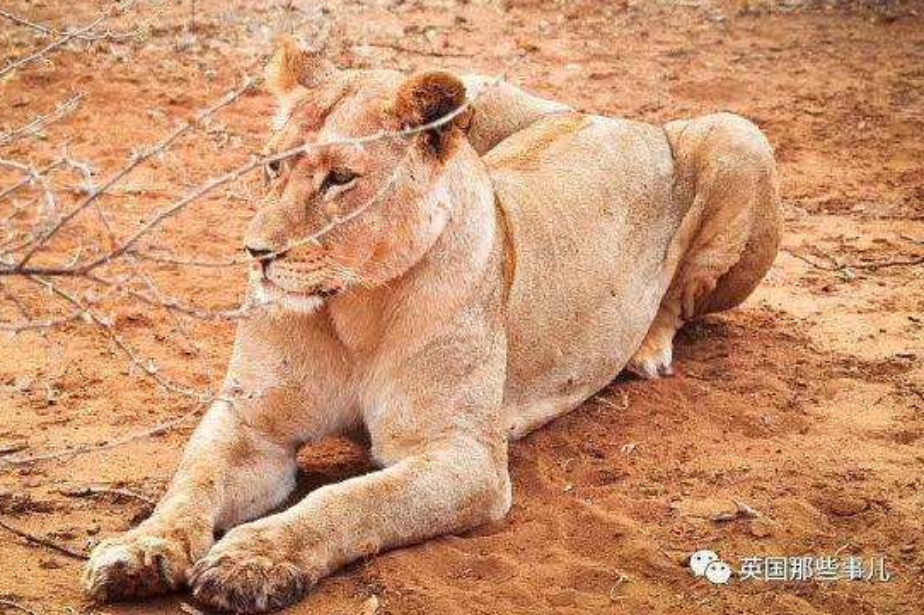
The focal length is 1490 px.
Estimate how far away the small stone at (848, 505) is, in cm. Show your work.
Edge pixels: (827, 506), (868, 506)
Real span ≈ 11.9 cm
Span in the image = 868 - 827 = 41 px
Distance = focal length · real span / span in the image = 1490 · 11.9 / 41 = 432.5 cm
